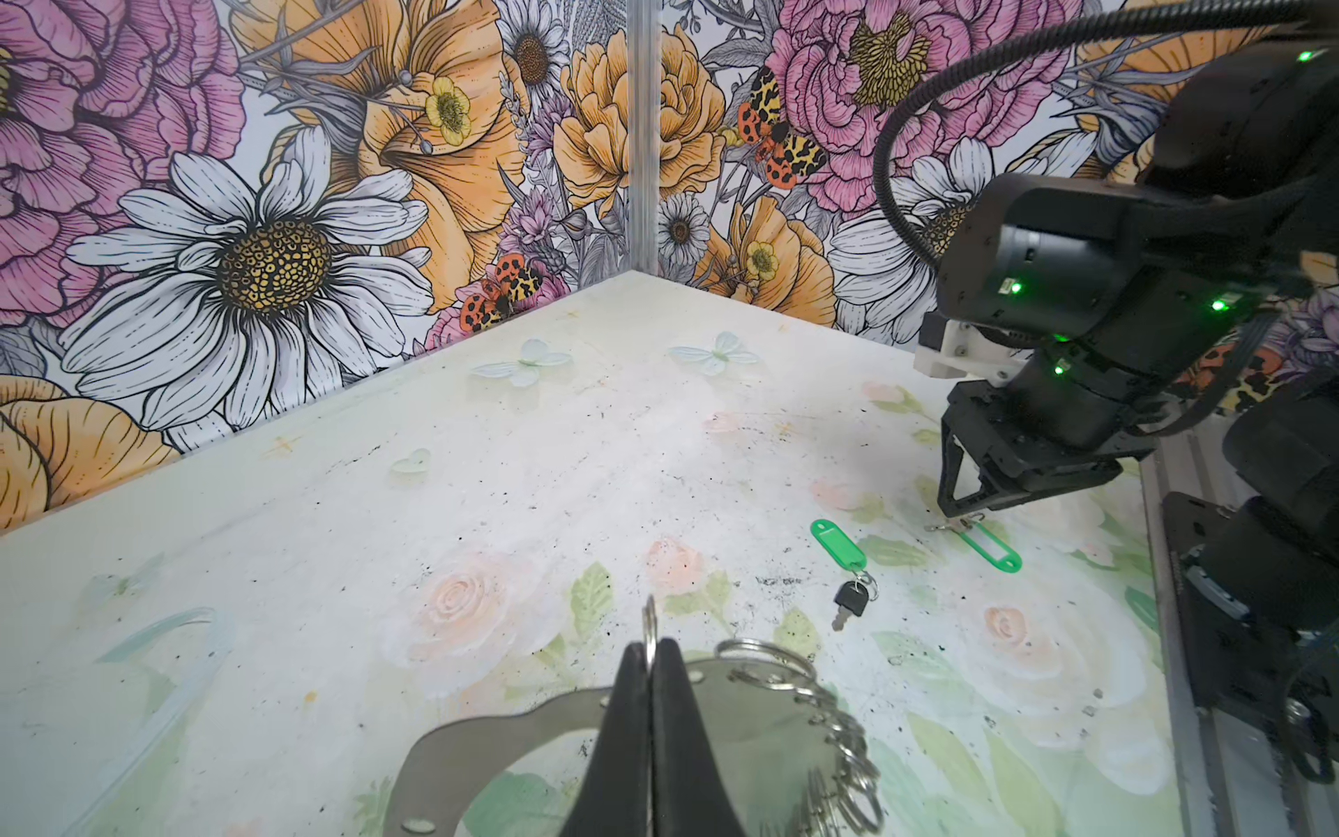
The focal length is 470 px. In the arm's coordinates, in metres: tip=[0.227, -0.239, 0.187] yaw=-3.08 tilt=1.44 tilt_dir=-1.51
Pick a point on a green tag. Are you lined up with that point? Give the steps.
Green tag: at (844, 550)
Going straight down, the gripper lands: below the image
Error right in the image ≈ 0.147 m
Error up in the image ≈ 0.186 m
Image right, in the arm's axes = (cos(yaw), sin(yaw)) = (cos(-3.08), sin(-3.08)) = (-0.998, -0.062)
Image up, in the arm's axes = (-sin(yaw), cos(yaw)) = (0.062, -0.998)
Move = error right × image right + error up × image up = 0.147 × (-0.998, -0.062) + 0.186 × (0.062, -0.998) = (-0.135, -0.195) m
New position = tip + move = (0.227, -0.239) + (-0.135, -0.195) = (0.092, -0.434) m
Distance to move = √((-0.135)² + (-0.195)²) = 0.237 m
Lined up (within 0.02 m)? 0.237 ≥ 0.02, so no
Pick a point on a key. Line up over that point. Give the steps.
Key: at (853, 597)
Going straight down, the gripper lands: below the image
Error right in the image ≈ 0.140 m
Error up in the image ≈ 0.147 m
Image right, in the arm's axes = (cos(yaw), sin(yaw)) = (cos(-3.08), sin(-3.08)) = (-0.998, -0.062)
Image up, in the arm's axes = (-sin(yaw), cos(yaw)) = (0.062, -0.998)
Move = error right × image right + error up × image up = 0.140 × (-0.998, -0.062) + 0.147 × (0.062, -0.998) = (-0.131, -0.155) m
New position = tip + move = (0.227, -0.239) + (-0.131, -0.155) = (0.096, -0.394) m
Distance to move = √((-0.131)² + (-0.155)²) = 0.203 m
Lined up already (within 0.02 m)? 0.203 ≥ 0.02, so no
